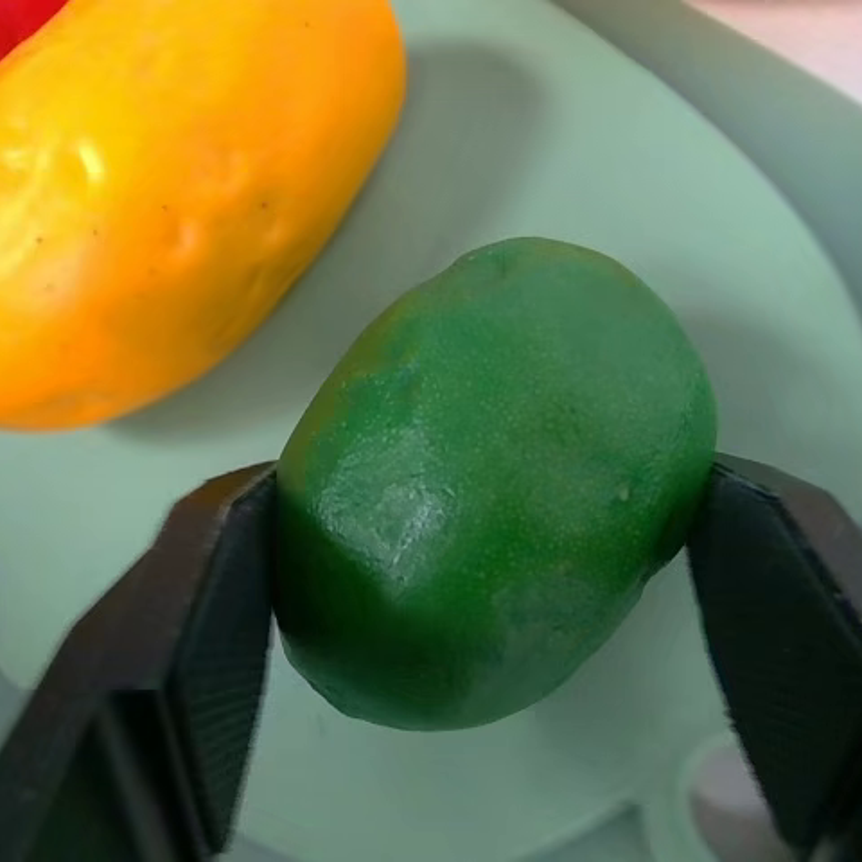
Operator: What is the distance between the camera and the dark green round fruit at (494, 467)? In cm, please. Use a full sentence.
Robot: In camera coordinates, the dark green round fruit at (494, 467) has a depth of 7.6 centimetres.
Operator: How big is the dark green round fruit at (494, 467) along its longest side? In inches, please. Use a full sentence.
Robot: The object referred to as the dark green round fruit at (494, 467) is roughly 2.6 inches long.
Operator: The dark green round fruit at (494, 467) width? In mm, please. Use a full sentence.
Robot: From the image, the width of the dark green round fruit at (494, 467) is estimated at 46 millimetres.
